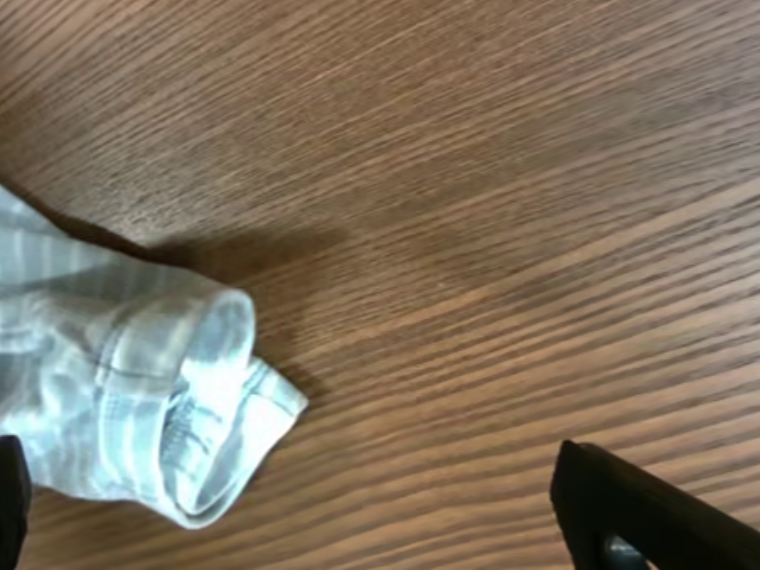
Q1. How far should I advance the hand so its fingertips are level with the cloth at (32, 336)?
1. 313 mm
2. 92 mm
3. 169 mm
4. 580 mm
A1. 2

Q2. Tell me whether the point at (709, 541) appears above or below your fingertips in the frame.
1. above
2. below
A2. 2

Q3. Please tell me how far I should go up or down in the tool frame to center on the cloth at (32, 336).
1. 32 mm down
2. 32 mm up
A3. 1

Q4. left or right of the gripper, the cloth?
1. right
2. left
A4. 2

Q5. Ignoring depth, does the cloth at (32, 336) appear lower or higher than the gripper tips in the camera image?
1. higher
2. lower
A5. 1

